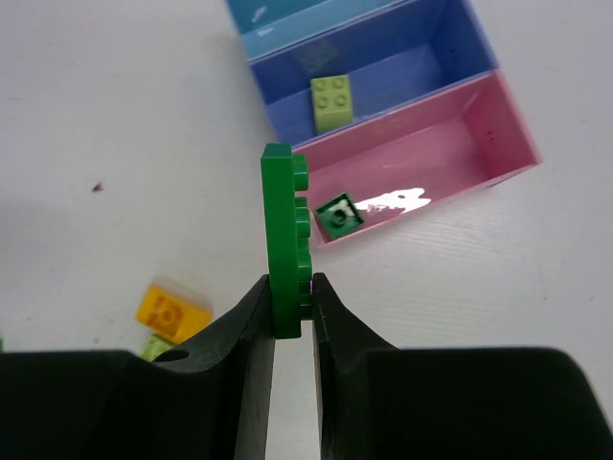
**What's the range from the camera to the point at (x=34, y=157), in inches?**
14.3 in

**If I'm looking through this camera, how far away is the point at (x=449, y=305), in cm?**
32.6 cm

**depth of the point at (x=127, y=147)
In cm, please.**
35.8 cm

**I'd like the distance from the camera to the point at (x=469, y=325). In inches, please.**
12.7 in

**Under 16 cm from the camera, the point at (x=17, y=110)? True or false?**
false

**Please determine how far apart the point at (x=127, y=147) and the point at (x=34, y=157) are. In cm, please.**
9.5 cm

